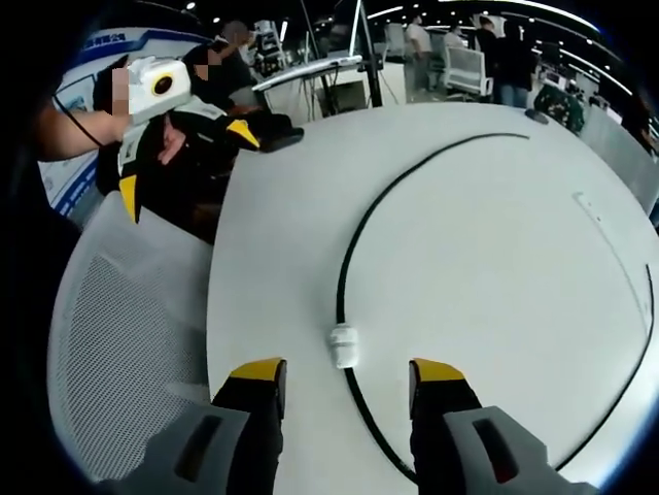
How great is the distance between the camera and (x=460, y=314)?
155 millimetres

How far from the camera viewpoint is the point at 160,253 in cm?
23.3

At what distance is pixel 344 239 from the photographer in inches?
8.74

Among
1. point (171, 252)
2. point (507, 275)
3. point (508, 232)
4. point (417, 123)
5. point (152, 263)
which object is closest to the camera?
point (507, 275)

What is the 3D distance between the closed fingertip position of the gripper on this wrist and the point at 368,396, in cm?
4.4

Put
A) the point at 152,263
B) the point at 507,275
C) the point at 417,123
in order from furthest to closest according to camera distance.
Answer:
the point at 417,123 → the point at 152,263 → the point at 507,275

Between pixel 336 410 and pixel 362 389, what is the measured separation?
0.086ft

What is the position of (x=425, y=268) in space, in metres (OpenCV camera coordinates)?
(0.078, 0.011, 0.186)

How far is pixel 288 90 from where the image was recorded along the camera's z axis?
1.147m

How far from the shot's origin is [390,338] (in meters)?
0.156

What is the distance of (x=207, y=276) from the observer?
0.279m

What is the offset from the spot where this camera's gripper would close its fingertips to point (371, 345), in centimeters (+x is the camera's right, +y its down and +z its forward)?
(2.1, 0.7, 3.1)

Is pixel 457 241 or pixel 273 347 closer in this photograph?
pixel 273 347

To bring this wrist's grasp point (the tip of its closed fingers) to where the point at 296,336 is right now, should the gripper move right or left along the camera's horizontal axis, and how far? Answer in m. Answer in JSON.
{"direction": "left", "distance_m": 0.040}

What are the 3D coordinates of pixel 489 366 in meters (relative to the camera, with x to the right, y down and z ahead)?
(0.117, 0.086, 0.123)

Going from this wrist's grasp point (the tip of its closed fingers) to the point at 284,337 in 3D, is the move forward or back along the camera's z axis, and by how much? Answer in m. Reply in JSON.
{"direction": "forward", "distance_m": 0.046}

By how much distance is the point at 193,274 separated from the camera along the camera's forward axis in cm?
26.2

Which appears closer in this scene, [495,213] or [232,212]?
[495,213]

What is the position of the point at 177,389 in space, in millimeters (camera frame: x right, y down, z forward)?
(-175, 144, 154)

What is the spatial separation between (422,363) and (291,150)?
1.330ft

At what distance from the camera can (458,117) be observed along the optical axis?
1.275ft

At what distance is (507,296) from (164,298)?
0.380m

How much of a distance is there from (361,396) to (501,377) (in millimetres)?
112

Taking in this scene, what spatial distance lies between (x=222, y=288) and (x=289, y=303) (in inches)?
3.43

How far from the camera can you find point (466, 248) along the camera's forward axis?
0.620 feet
